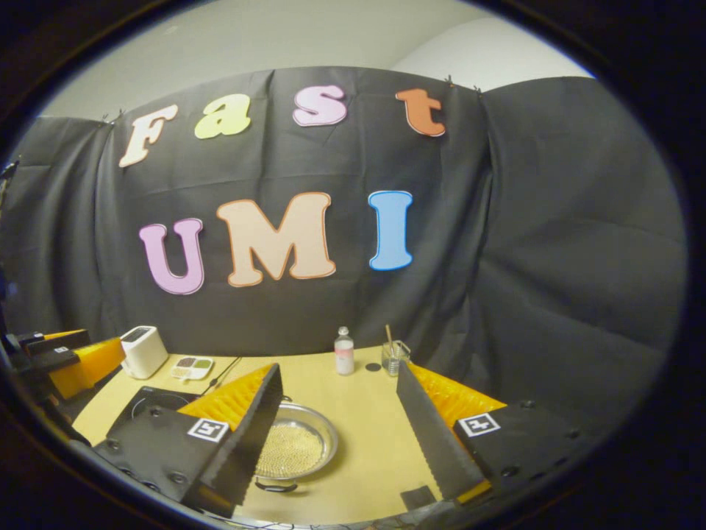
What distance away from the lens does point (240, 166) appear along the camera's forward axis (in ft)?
2.123

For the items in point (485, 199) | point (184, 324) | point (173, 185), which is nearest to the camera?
point (173, 185)

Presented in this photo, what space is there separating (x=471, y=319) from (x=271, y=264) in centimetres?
81.6

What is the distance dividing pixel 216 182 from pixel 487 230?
3.279 feet

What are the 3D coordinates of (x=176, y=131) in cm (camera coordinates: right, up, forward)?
(-64.5, 58.3, 55.4)

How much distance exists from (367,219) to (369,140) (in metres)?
0.322

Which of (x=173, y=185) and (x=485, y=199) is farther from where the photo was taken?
(x=485, y=199)

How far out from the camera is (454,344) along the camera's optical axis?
919 millimetres

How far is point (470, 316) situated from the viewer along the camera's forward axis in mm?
887

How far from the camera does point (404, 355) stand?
2.264ft

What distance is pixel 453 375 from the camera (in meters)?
0.910

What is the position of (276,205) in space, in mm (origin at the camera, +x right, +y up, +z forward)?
(-240, 214, 697)

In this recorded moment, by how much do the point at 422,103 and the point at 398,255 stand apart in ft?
2.343

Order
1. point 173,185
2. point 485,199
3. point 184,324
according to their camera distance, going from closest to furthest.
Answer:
1. point 173,185
2. point 184,324
3. point 485,199

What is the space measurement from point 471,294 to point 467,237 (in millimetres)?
268

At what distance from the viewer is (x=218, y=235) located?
26.63 inches

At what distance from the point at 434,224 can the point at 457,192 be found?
17.2cm

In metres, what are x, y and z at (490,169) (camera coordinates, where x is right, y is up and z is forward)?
(0.564, 0.439, 0.769)

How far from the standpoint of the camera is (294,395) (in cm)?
59.1

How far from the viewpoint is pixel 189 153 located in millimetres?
588

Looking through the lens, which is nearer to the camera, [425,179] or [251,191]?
[251,191]

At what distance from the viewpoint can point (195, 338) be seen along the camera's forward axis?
2.388 feet

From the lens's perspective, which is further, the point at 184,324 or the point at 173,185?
the point at 184,324
